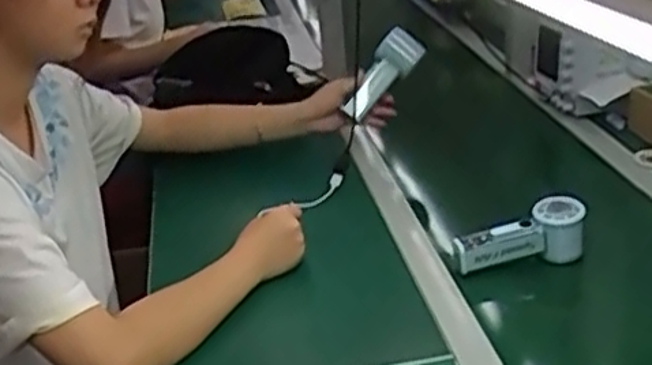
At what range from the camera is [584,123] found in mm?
1275

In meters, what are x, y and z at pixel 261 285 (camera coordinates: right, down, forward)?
(-0.072, 0.115, 0.945)

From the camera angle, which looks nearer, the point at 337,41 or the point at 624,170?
the point at 624,170

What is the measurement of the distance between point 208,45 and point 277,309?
0.74m

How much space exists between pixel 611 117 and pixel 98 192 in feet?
2.41

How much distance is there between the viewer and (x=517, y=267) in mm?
1045

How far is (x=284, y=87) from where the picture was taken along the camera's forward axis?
1458mm

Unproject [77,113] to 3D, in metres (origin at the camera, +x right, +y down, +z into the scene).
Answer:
(-0.315, -0.087, 1.076)

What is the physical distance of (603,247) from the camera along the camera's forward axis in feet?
4.23

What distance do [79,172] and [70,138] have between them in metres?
0.04

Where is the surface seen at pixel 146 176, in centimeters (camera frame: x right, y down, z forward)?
(-25.9, -0.9, 122.4)

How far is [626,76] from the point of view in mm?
1214

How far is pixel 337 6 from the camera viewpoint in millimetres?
1418

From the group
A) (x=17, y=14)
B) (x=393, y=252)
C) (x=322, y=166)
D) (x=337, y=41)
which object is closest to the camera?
(x=17, y=14)

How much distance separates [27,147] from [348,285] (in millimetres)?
399

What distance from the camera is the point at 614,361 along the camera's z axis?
1.31 meters

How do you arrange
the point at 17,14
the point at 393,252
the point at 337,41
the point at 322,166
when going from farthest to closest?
the point at 337,41
the point at 322,166
the point at 393,252
the point at 17,14

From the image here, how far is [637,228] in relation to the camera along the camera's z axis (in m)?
1.17

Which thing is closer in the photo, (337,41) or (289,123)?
(289,123)

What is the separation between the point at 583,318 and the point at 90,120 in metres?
0.82

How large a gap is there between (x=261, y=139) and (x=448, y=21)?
0.71 meters

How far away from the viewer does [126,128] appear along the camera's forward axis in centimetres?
118.2
